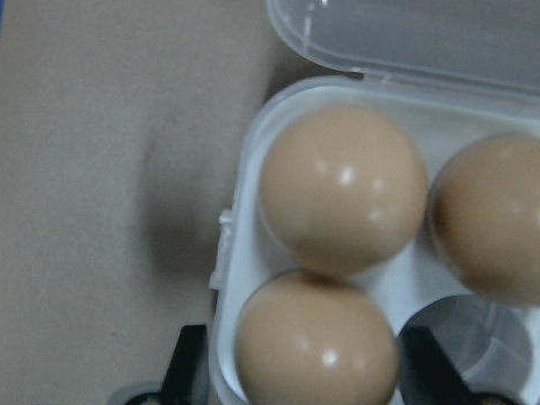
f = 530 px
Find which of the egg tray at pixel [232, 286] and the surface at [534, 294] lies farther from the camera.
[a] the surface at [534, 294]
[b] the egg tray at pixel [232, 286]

[b] the egg tray at pixel [232, 286]

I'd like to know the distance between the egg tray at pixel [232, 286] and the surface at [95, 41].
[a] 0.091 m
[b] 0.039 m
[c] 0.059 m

[a] 0.091 m

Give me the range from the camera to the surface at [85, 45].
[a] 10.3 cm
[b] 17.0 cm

[b] 17.0 cm

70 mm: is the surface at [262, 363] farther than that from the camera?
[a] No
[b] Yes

[b] Yes

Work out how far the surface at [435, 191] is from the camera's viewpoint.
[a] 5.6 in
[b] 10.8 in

[a] 5.6 in

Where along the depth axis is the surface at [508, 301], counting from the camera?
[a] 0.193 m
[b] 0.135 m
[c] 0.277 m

[b] 0.135 m

